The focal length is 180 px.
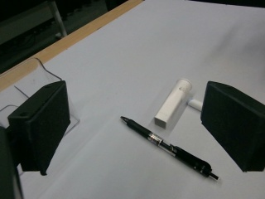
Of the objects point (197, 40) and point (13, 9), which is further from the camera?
point (13, 9)

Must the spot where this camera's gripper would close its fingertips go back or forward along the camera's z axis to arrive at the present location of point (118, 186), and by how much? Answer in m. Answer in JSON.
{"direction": "forward", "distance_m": 0.101}

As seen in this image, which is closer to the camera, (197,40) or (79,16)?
(197,40)

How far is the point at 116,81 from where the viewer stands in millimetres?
346

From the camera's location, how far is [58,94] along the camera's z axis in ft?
0.293

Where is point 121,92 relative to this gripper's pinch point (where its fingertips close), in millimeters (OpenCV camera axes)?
(-24, -15, 213)

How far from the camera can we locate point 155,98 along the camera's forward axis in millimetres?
306

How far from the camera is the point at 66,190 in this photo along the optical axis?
212mm

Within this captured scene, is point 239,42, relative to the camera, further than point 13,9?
No

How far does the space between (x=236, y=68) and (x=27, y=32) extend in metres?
2.198

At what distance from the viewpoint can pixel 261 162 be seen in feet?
0.253

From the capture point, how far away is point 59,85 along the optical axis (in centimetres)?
9.4

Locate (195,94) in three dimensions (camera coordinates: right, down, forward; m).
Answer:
(0.105, -0.008, 0.305)

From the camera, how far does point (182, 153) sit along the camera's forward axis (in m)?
0.227

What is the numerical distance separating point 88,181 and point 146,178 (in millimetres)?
72

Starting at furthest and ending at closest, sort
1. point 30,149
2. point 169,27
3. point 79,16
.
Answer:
point 79,16, point 169,27, point 30,149

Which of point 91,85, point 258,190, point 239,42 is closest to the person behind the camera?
point 258,190

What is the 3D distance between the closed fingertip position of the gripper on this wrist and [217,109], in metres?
0.044

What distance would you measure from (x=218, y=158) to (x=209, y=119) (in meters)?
0.157

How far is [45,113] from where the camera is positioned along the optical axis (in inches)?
2.99

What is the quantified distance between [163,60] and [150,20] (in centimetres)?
20.2

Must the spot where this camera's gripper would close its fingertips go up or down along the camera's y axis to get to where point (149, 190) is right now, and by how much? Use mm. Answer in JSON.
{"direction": "down", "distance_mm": 102}

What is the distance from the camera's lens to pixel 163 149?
0.241m

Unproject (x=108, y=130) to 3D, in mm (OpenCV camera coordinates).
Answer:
(-37, 47, 270)

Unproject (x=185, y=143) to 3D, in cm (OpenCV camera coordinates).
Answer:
(7.2, 5.9, 24.6)

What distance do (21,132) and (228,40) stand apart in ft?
1.476

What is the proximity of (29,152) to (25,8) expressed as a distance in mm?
2214
